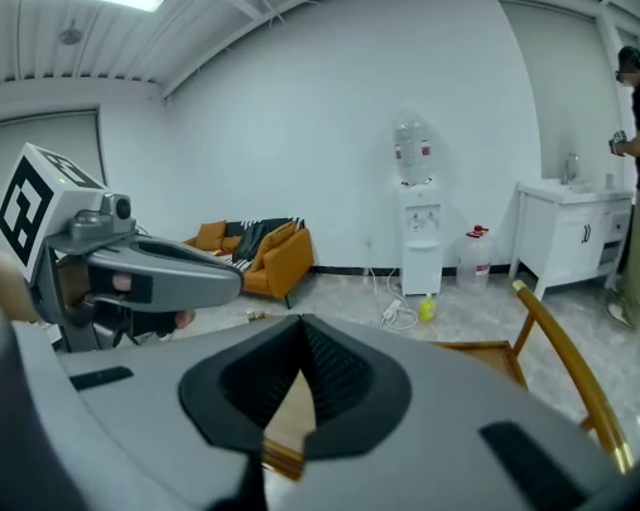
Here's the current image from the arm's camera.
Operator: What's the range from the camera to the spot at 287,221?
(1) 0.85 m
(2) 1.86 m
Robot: 2
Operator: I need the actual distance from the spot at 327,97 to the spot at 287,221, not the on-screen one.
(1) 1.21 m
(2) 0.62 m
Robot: 1
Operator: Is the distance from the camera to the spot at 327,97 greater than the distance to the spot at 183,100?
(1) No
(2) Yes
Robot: 1
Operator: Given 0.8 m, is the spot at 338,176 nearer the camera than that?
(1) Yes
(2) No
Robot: 2
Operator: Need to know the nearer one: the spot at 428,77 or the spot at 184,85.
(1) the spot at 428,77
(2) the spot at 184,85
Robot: 1
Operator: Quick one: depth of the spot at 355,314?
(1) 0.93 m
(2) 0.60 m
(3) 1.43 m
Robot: 3
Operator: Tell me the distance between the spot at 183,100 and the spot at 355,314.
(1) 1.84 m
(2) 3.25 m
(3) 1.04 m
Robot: 2
